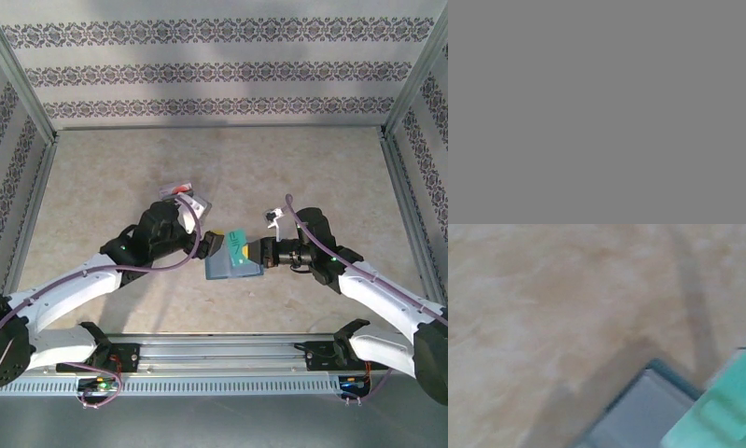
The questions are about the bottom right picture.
In this picture, how far from the camera is the surface at <592, 340>? Answer: 324 millimetres.
Is the surface at <571, 393> more distant from the camera than 600 millimetres? Write 1 for yes and 0 for no. Answer: 0
The surface at <470, 320> is how far from the camera? Answer: 321 millimetres.
In this picture, how far from the camera is the surface at <676, 342>? Answer: 331 millimetres.
Which of the surface at <693, 401> and the surface at <731, 301> is the camera farther from? Answer: The surface at <731, 301>.
Depth reading at the surface at <491, 339>? Answer: 314 millimetres.
If you measured straight from the surface at <731, 301> to the surface at <676, 342> with a ruler, what would you get? Answer: 70 millimetres.
